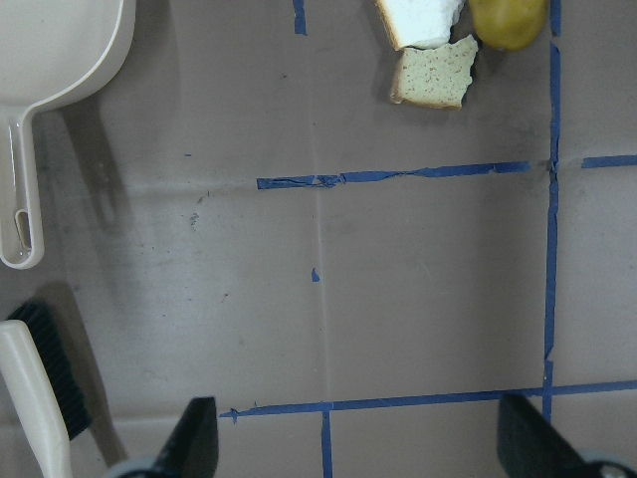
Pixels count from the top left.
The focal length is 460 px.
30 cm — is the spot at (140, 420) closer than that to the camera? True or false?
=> False.
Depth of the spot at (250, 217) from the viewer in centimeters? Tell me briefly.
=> 45.9 cm.
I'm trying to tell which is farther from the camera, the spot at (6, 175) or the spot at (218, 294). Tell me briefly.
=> The more distant is the spot at (218, 294).
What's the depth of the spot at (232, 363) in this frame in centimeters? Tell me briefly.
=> About 48.4 cm.
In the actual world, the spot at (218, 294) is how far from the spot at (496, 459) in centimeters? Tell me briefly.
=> I'd say 35.1 cm.
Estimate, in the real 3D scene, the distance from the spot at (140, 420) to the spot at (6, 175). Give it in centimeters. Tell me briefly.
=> That's roughly 28.1 cm.
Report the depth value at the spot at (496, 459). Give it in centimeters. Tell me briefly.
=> Looks like 50.6 cm.
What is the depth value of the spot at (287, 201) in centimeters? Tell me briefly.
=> I'd say 45.6 cm.
